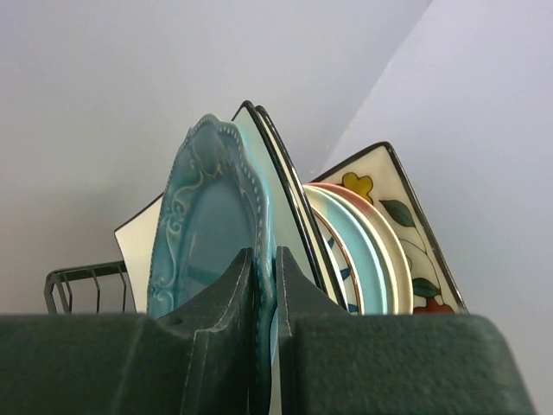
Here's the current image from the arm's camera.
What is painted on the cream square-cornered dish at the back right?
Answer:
It has a painted plant design with a yellow flower, green leaves and a bit of red near the bottom.
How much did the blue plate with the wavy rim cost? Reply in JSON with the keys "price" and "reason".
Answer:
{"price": null, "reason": "The photo doesn't show what the plate cost."}
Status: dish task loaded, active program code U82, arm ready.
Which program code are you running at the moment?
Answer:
The active program code is U82.
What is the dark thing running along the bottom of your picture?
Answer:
It's the dark gripper, with its fingers reaching up around the edge of a plate.
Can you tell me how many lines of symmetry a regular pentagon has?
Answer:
A regular pentagon has five lines of symmetry.
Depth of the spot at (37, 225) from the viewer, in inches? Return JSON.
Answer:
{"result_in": 11.9}
